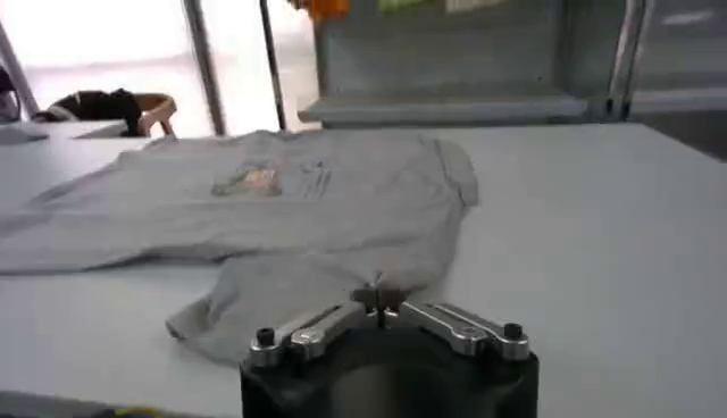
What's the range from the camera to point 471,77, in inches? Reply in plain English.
The distance from the camera to point 471,77 is 57.1 inches.

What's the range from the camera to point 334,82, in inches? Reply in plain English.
The distance from the camera to point 334,82 is 60.5 inches.

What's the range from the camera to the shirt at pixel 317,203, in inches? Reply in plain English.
The distance from the camera to the shirt at pixel 317,203 is 15.8 inches.

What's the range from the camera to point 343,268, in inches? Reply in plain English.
The distance from the camera to point 343,268 is 11.1 inches.

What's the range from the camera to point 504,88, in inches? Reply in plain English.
The distance from the camera to point 504,88 is 51.7 inches.

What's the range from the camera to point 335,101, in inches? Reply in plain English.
The distance from the camera to point 335,101 is 52.7 inches.

